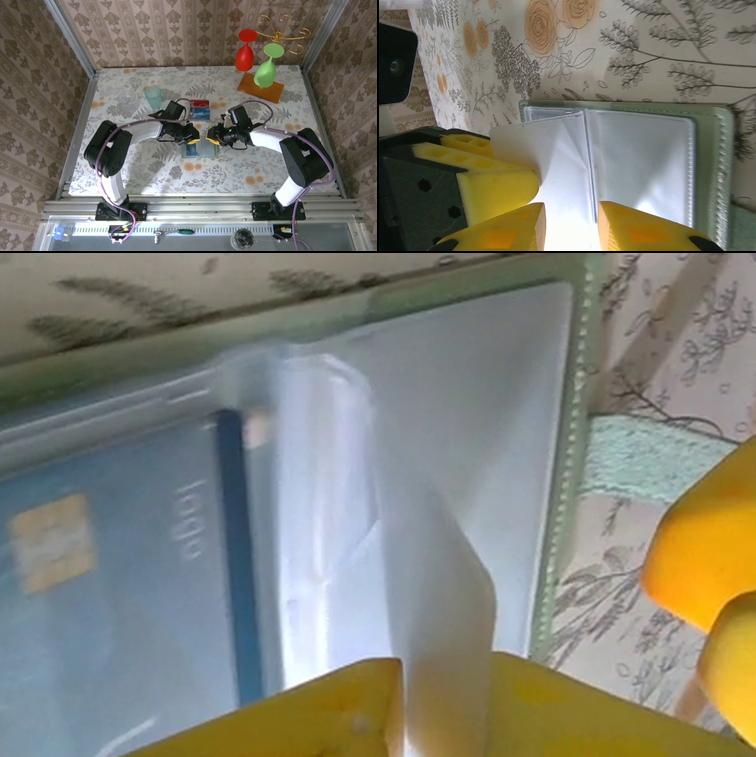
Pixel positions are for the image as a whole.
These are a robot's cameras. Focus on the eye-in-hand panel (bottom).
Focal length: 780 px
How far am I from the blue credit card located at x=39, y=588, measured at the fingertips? 0.049 m
